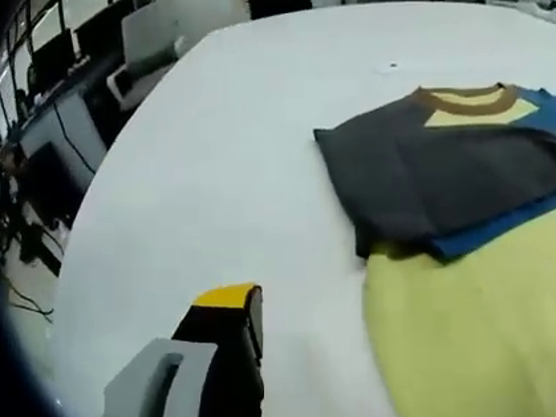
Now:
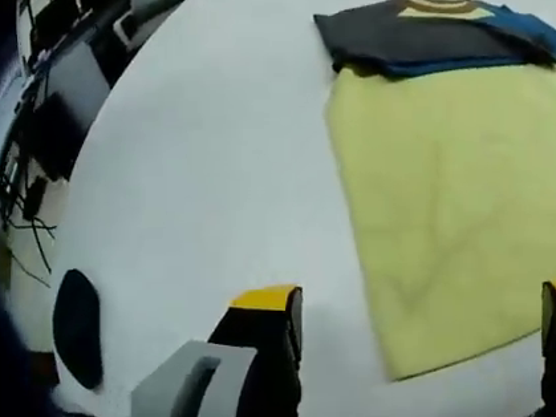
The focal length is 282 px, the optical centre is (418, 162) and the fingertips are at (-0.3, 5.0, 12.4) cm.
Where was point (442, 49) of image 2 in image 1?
[496, 194]
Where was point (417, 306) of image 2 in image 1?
out of view
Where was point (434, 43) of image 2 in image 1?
[483, 181]
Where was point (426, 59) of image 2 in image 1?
[481, 217]
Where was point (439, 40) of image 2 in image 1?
[488, 174]
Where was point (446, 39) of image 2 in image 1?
[496, 170]
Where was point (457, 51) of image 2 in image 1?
[514, 192]
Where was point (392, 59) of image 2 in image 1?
[437, 226]
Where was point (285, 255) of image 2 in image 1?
out of view
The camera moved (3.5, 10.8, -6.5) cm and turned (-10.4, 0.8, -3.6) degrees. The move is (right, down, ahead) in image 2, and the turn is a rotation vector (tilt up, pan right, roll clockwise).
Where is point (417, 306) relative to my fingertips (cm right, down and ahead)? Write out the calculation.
In image 1: out of view, so can't triangulate
Depth by eye ≈ 13.8 cm
Right of the camera ≈ -0.1 cm
Down from the camera ≈ 7.7 cm
Offset = (right, down, depth) - fingertips = (-0.1, 7.7, 13.8) - (-0.3, 5.0, 12.4) = (0.2, 2.7, 1.4) cm
Is that point where the fingertips would close? no
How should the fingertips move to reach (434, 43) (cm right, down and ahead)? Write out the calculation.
In image 1: (483, 181)
Lens distortion: too large to triangulate
Depth by eye ≈ 29.3 cm
Right of the camera ≈ 1.7 cm
Down from the camera ≈ -13.2 cm
Offset = (right, down, depth) - fingertips = (1.7, -13.2, 29.3) - (-0.3, 5.0, 12.4) = (2.0, -18.2, 16.9) cm
Is that point where the fingertips would close? no
